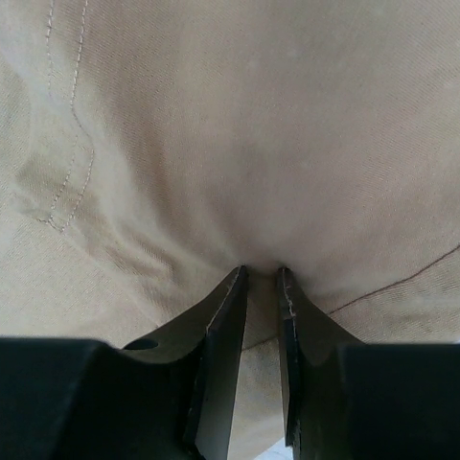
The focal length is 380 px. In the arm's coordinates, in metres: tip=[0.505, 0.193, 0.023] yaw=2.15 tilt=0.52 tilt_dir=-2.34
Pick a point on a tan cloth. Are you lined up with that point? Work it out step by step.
Tan cloth: at (378, 148)
Where the gripper would land: (261, 277)
Error right in the image ≈ 0.040 m
Error up in the image ≈ 0.052 m
Image right, in the arm's axes = (cos(yaw), sin(yaw)) = (cos(2.15), sin(2.15)) = (-0.547, 0.837)
Image up, in the arm's axes = (-sin(yaw), cos(yaw)) = (-0.837, -0.547)
Move = error right * image right + error up * image up = 0.040 * (-0.547, 0.837) + 0.052 * (-0.837, -0.547) = (-0.065, 0.005) m
New position = tip + move = (0.505, 0.193) + (-0.065, 0.005) = (0.440, 0.198) m
Length of the move = sqrt((-0.065)^2 + 0.005^2) = 0.065 m
Lined up (within 0.02 m)? 0.065 >= 0.02, so no
